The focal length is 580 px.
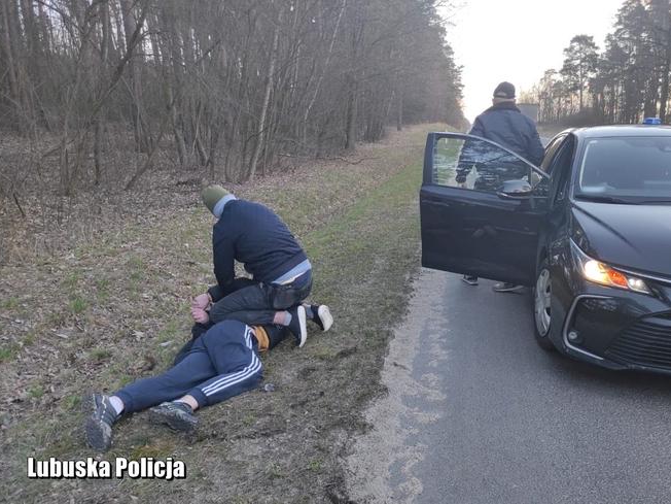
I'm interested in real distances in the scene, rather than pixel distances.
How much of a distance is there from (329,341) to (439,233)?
166cm

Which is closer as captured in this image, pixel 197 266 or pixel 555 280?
pixel 555 280

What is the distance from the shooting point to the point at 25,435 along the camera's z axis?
12.5 feet

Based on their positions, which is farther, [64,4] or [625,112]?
[625,112]

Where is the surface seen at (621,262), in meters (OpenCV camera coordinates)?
(1.84, 0.07, 3.74)

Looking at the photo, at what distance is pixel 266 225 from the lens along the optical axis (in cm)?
465

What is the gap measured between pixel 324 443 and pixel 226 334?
1.27 metres

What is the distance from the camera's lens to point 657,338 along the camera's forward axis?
362cm

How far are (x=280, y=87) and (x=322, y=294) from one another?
1079cm

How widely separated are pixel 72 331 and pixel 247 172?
10373 millimetres

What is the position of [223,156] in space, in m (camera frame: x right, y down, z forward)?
(-2.93, -2.51, 15.20)

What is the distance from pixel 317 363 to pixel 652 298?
2.38m

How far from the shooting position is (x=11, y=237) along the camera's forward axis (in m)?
7.75

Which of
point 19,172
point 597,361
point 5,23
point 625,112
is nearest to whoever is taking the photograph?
point 597,361

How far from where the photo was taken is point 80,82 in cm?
1032

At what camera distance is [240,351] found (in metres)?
4.18

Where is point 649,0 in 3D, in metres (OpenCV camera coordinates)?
(20.38, -16.28, 37.56)

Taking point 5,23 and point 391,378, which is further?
point 5,23

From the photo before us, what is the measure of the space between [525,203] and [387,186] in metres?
11.8

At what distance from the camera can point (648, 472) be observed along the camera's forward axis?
3055 mm

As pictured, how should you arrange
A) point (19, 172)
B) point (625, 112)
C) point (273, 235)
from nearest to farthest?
point (273, 235)
point (19, 172)
point (625, 112)

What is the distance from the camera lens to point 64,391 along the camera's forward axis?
4492mm

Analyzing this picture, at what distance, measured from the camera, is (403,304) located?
19.7 ft
